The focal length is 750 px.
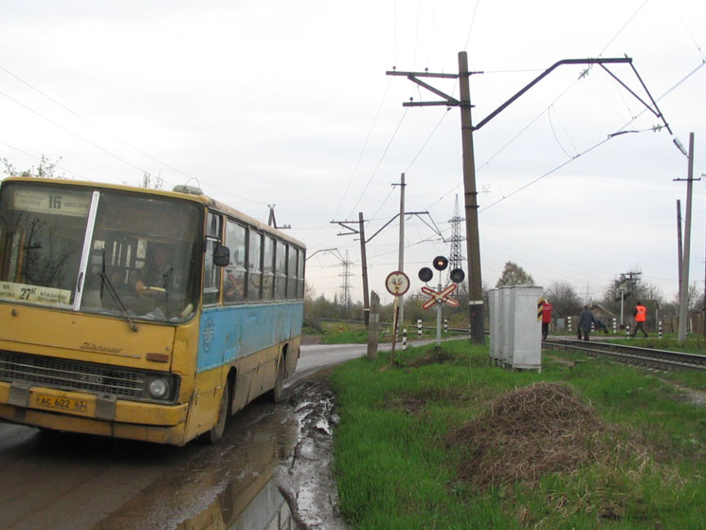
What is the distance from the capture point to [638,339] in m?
33.9

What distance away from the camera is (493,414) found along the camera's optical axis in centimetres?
836

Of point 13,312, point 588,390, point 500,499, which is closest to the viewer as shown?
point 500,499

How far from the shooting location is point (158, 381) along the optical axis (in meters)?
7.16

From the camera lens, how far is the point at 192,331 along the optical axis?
7.39m

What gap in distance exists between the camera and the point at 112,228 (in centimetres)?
758

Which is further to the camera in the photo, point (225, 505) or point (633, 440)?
point (633, 440)

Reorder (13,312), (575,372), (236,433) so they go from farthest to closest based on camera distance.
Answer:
(575,372) > (236,433) > (13,312)

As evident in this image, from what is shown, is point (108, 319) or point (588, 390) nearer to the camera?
point (108, 319)

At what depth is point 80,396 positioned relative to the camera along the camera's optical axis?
7014mm

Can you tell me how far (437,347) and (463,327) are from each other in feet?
113

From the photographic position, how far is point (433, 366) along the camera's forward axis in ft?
58.5

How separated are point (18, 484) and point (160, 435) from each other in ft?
4.47

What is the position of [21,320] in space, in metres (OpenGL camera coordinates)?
(-3.25, -0.55, -7.25)

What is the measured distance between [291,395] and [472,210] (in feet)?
28.9

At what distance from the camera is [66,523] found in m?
5.36

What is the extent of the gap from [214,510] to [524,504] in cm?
255

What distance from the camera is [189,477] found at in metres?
7.33

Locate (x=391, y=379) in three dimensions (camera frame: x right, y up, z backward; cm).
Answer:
(78, -232, -1513)

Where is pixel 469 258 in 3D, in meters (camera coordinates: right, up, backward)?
(3.31, 0.18, -21.58)

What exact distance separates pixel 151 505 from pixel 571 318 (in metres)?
60.9

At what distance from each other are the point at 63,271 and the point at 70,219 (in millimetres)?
550

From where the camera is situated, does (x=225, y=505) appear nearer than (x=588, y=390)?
Yes
